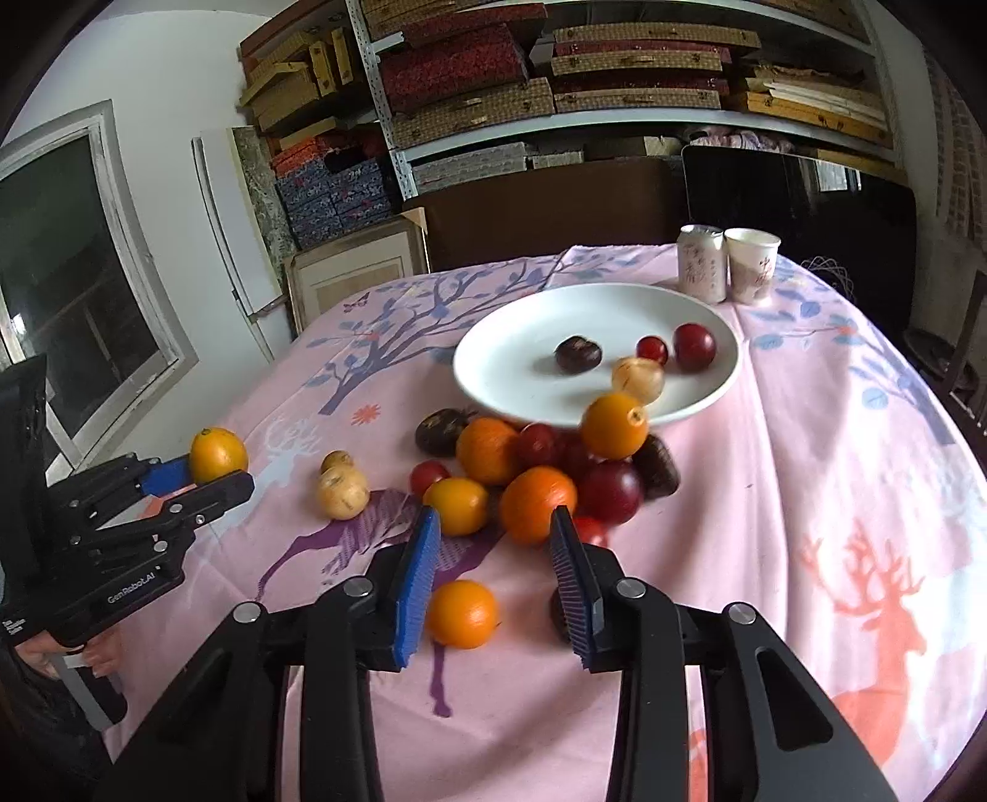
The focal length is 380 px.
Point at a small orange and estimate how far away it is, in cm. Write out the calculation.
Position in the image: (543, 488)
Endpoints: (507, 531), (565, 474)
Span in pixels = √((565 - 507)² + (531 - 474)²) = 81 px
True span ≈ 4.4 cm
Distance = focal length · true span / span in pixels = 380 · 4.4 / 81 = 20.6 cm
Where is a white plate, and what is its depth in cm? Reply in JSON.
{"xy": [505, 366], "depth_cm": 35.7}
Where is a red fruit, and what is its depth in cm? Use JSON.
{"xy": [611, 491], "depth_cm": 19.7}
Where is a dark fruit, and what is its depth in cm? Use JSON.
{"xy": [694, 343], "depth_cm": 27.6}
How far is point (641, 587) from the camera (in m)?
0.075
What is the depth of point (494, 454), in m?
0.231
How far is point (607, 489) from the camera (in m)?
0.198
